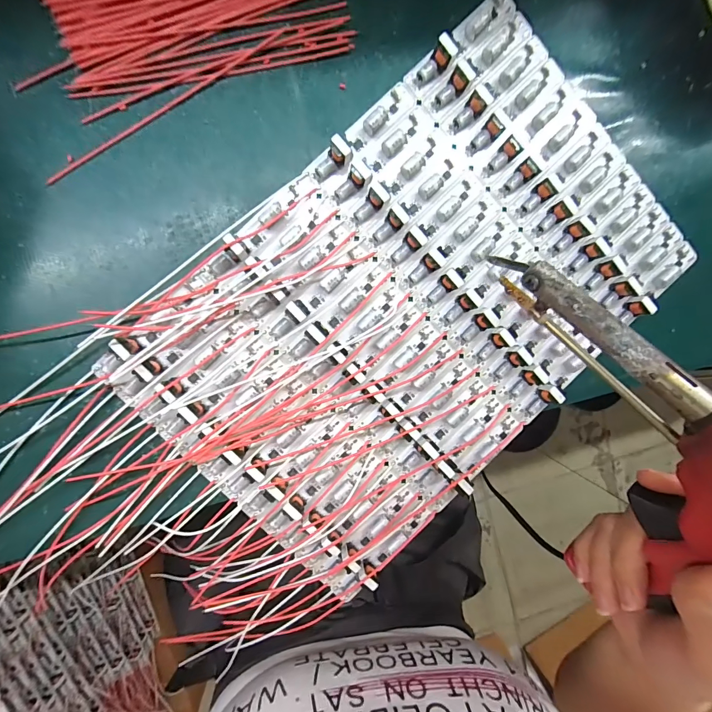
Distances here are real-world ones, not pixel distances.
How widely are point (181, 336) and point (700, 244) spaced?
12.59 inches

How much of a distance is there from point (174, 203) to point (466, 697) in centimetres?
32.1

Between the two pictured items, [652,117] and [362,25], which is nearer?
[362,25]

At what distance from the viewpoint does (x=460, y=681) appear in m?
0.212

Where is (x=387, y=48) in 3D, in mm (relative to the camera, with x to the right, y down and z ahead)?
(18, -168, 206)

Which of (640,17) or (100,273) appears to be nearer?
(100,273)

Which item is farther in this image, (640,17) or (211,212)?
(640,17)

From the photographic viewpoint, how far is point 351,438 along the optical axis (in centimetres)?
20.8

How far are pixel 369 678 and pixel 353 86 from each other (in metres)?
0.342

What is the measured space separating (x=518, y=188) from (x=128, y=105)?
8.35 inches

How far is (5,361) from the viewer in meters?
0.191

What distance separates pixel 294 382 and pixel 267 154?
4.88 inches

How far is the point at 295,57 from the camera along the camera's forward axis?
0.200 metres

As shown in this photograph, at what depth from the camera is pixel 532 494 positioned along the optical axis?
99.0 cm

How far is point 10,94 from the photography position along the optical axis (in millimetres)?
186

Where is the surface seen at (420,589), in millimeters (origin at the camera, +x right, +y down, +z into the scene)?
(60, 217, 328)

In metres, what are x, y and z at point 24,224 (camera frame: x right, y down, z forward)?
(-0.167, -0.066, 0.191)

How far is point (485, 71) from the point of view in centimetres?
20.8

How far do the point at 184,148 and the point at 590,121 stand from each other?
23.0 centimetres

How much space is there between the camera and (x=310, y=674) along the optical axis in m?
0.216

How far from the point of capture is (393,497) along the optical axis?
0.212 metres
